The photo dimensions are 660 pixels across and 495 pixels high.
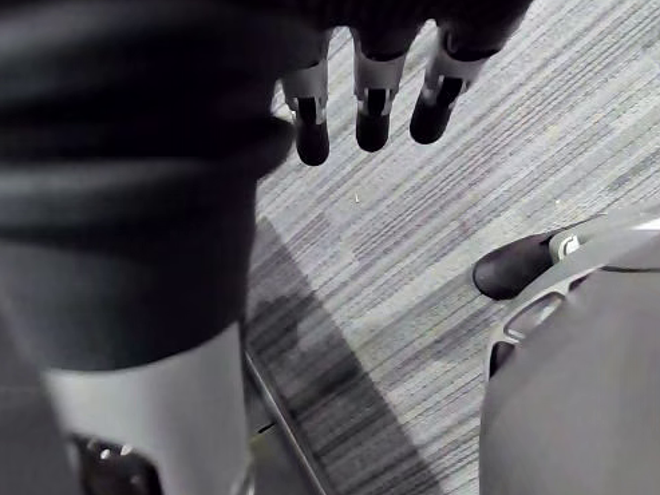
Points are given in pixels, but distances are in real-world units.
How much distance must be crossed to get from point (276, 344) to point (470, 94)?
1.643 ft

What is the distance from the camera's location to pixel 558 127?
1.801 ft

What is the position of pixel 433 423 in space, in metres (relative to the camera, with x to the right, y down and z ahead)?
(0.145, 0.248, 0.584)

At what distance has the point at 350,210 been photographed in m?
0.655

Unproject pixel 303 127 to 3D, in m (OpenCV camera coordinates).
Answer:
(-0.010, -0.047, 0.155)

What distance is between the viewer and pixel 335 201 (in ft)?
2.185

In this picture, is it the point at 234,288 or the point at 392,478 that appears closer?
the point at 234,288

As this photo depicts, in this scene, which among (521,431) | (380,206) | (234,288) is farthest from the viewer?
(380,206)

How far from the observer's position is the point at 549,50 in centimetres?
55.8

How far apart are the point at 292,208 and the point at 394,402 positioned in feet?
1.144

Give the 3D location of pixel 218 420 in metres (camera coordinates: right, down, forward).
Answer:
(-0.021, 0.033, 0.078)

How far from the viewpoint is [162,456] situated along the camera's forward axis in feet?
0.236

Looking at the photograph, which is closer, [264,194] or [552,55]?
[552,55]

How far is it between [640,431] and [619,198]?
51.7cm

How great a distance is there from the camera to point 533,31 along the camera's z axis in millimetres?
567

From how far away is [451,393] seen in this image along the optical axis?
0.576m

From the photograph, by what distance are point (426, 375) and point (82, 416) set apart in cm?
57.7

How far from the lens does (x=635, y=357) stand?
12.0 centimetres

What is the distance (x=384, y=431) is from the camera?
0.609 metres

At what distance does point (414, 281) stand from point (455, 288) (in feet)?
0.193

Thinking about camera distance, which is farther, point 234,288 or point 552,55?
point 552,55

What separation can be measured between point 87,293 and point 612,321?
153 mm

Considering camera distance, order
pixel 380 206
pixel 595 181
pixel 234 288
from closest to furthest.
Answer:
1. pixel 234 288
2. pixel 595 181
3. pixel 380 206
